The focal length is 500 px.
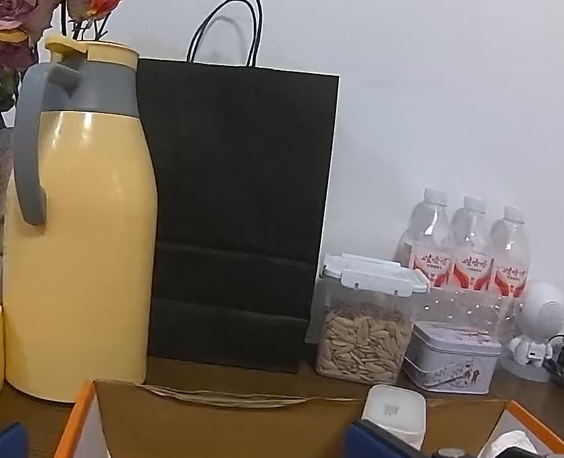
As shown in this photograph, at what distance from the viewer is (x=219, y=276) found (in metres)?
0.53

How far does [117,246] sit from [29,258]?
0.242ft

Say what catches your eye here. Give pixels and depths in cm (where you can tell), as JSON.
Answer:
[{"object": "black paper bag", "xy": [234, 210], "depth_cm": 52.3}, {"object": "small tin", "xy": [450, 365], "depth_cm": 53.9}, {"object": "plain white wall", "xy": [456, 24], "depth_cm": 62.7}, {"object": "cardboard box", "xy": [84, 455]}, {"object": "yellow thermos jug", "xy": [80, 250], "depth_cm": 37.1}]

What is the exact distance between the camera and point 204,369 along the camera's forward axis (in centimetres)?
51.3

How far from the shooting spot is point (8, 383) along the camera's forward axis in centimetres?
38.2

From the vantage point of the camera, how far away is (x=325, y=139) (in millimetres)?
514

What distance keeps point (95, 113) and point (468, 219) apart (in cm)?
48.8

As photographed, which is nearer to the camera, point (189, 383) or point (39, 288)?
point (39, 288)

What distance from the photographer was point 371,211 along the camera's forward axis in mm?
650

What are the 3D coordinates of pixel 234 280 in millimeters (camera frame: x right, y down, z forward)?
(-51, 55, 526)

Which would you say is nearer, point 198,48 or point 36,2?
point 36,2

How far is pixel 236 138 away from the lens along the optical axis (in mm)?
517

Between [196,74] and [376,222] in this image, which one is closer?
[196,74]

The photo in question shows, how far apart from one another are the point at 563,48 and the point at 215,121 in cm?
55.9

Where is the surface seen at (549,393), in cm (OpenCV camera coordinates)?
(37.8, 20.3, 58.5)

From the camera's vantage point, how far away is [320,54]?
2.022 ft

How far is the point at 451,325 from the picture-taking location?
23.66 inches

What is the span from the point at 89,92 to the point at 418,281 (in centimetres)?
38.1
